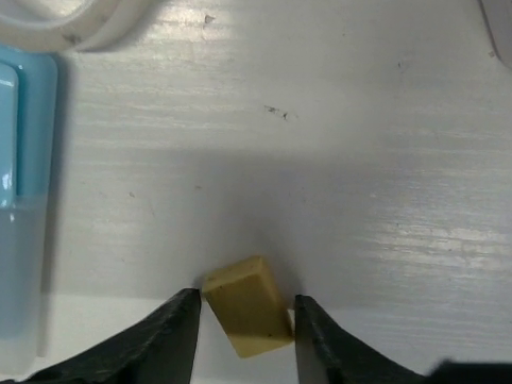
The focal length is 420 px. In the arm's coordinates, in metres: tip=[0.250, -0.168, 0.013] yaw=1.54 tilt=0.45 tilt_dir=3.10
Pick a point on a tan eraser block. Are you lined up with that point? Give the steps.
Tan eraser block: at (241, 293)
Going straight down, the gripper lands at: (244, 301)
Error right in the picture ~ -0.001 m
Error up in the picture ~ 0.007 m
Picture right, in the arm's axes = (cos(yaw), sin(yaw)) = (cos(1.54), sin(1.54)) = (0.031, 1.000)
Picture up, in the arm's axes = (-sin(yaw), cos(yaw)) = (-1.000, 0.031)
Move = error right * picture right + error up * picture up = -0.001 * (0.031, 1.000) + 0.007 * (-1.000, 0.031) = (-0.007, -0.001) m
Target = tip + move = (0.250, -0.168) + (-0.007, -0.001) = (0.243, -0.169) m
Length of the move = sqrt((-0.007)**2 + (-0.001)**2) = 0.007 m
Lined up (within 0.02 m)? 0.007 < 0.02, so yes
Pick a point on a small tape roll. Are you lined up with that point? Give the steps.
Small tape roll: at (104, 17)
Going straight down, the gripper lands at: (244, 301)
Error right in the picture ~ -0.032 m
Error up in the picture ~ 0.088 m
Picture right, in the arm's axes = (cos(yaw), sin(yaw)) = (cos(1.54), sin(1.54)) = (0.031, 1.000)
Picture up, in the arm's axes = (-sin(yaw), cos(yaw)) = (-1.000, 0.031)
Move = error right * picture right + error up * picture up = -0.032 * (0.031, 1.000) + 0.088 * (-1.000, 0.031) = (-0.089, -0.029) m
Target = tip + move = (0.250, -0.168) + (-0.089, -0.029) = (0.161, -0.197) m
Length of the move = sqrt((-0.089)**2 + (-0.029)**2) = 0.094 m
Lined up (within 0.02 m)? 0.094 >= 0.02, so no
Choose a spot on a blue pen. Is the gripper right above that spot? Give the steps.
Blue pen: at (7, 85)
Going straight down, the gripper lands at: (244, 301)
Error right in the picture ~ -0.060 m
Error up in the picture ~ 0.072 m
Picture right, in the arm's axes = (cos(yaw), sin(yaw)) = (cos(1.54), sin(1.54)) = (0.031, 1.000)
Picture up, in the arm's axes = (-sin(yaw), cos(yaw)) = (-1.000, 0.031)
Move = error right * picture right + error up * picture up = -0.060 * (0.031, 1.000) + 0.072 * (-1.000, 0.031) = (-0.074, -0.058) m
Target = tip + move = (0.250, -0.168) + (-0.074, -0.058) = (0.176, -0.226) m
Length of the move = sqrt((-0.074)**2 + (-0.058)**2) = 0.094 m
Lined up (within 0.02 m)? 0.094 >= 0.02, so no
